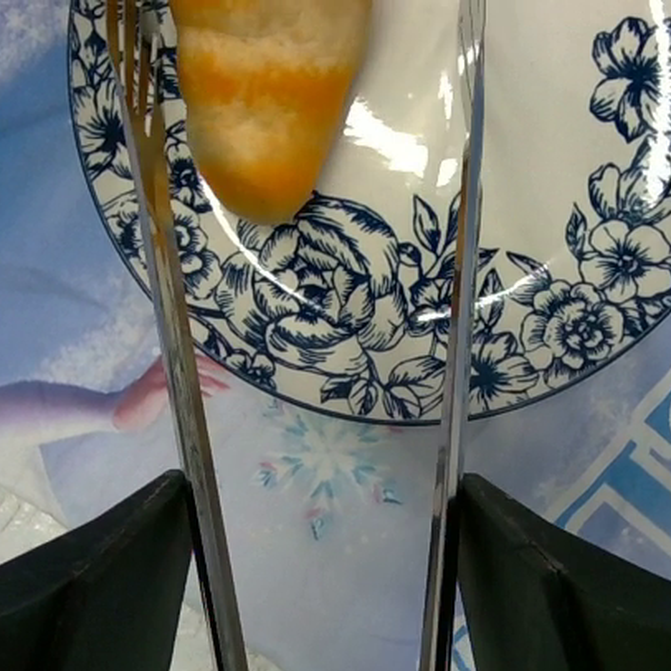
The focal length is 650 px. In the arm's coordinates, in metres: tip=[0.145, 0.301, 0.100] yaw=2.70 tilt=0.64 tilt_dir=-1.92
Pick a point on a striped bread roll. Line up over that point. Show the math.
Striped bread roll: at (268, 66)
Going straight down, the gripper lands at: (339, 407)
Offset right in the image ≈ -0.017 m
Offset up in the image ≈ 0.102 m
Image right, in the arm's axes = (cos(yaw), sin(yaw)) = (cos(2.70), sin(2.70)) = (-0.904, 0.427)
Image up, in the arm's axes = (-sin(yaw), cos(yaw)) = (-0.427, -0.904)
Move = offset right × image right + offset up × image up = -0.017 × (-0.904, 0.427) + 0.102 × (-0.427, -0.904) = (-0.028, -0.099) m
Target = tip + move = (0.145, 0.301) + (-0.028, -0.099) = (0.117, 0.202) m
Distance to move = √((-0.028)² + (-0.099)²) = 0.103 m
Lined up already (within 0.02 m)? 0.103 ≥ 0.02, so no
